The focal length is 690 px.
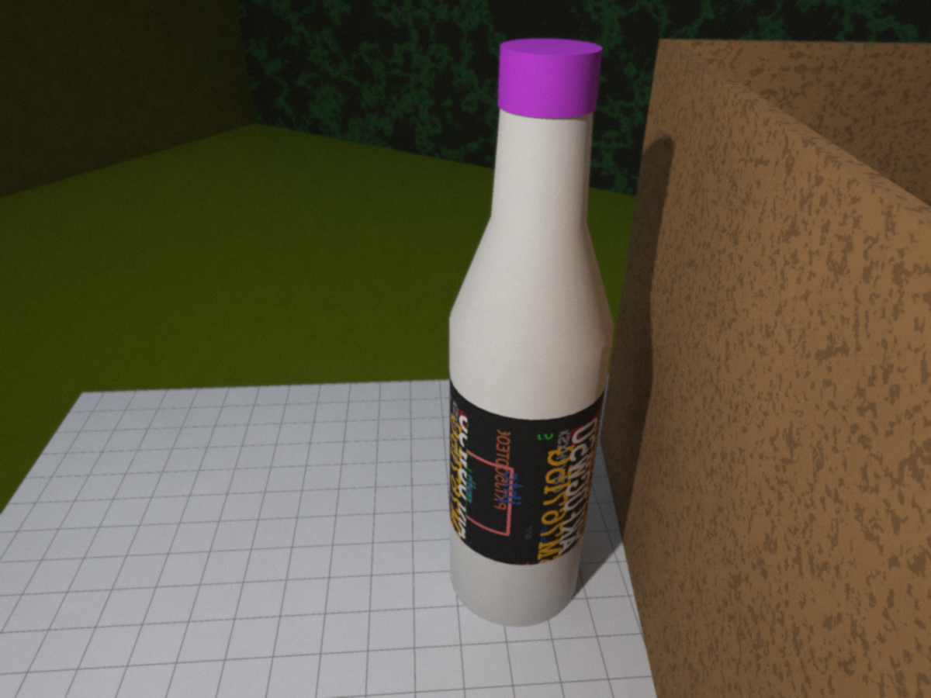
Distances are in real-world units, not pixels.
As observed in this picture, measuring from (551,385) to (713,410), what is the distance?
5.2 centimetres

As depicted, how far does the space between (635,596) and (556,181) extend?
20.1 cm

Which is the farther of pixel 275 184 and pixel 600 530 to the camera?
pixel 275 184

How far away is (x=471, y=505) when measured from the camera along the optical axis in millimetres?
273

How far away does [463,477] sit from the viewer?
0.887ft

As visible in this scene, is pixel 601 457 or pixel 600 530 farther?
pixel 601 457

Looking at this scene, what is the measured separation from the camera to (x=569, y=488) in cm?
26.3

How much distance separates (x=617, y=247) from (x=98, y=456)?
8.326 ft

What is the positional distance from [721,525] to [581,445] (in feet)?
0.201

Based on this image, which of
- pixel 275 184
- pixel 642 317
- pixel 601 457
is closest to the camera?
pixel 642 317

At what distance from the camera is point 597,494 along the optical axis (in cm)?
37.0

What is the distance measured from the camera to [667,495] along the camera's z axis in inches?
10.44

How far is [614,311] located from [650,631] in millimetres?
2070

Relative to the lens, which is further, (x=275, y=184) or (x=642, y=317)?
(x=275, y=184)

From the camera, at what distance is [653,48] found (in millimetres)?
2914

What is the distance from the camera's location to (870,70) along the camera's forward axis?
0.957ft

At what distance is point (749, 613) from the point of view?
0.185 m

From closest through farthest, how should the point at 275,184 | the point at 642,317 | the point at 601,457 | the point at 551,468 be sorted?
the point at 551,468 < the point at 642,317 < the point at 601,457 < the point at 275,184

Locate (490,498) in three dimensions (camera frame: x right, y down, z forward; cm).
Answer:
(1.0, 5.7, 26.4)

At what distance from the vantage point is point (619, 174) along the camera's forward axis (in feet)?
10.645

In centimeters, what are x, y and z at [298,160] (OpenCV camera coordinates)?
(-89.4, -101.0, 366.6)

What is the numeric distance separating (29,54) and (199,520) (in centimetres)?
355.9

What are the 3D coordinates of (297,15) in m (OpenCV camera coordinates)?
(-0.922, -1.829, 3.765)
